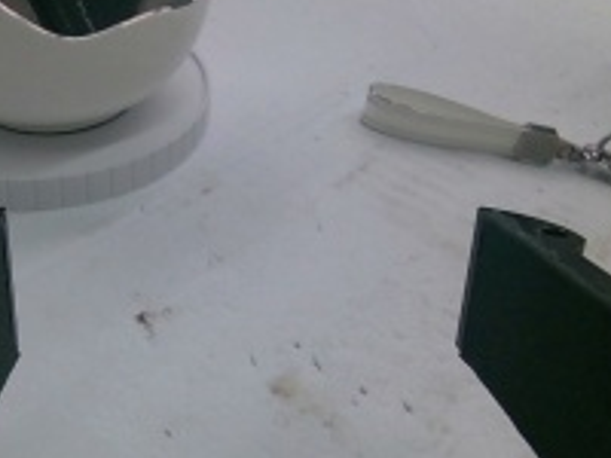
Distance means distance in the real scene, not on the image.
For the log: distance between point (392, 212) and point (53, 294)? Answer: Approximately 0.143 meters.
I want to know how far point (117, 7) is from the camera. Answer: Approximately 0.261 meters.
Estimate how far from the lens point (74, 32) is. Answer: Approximately 0.229 meters.
What distance is point (392, 212) from the camera at? Answer: Approximately 0.287 meters.
Order point (526, 111) and point (114, 245) by distance to the camera: which is closest? Answer: Point (114, 245).
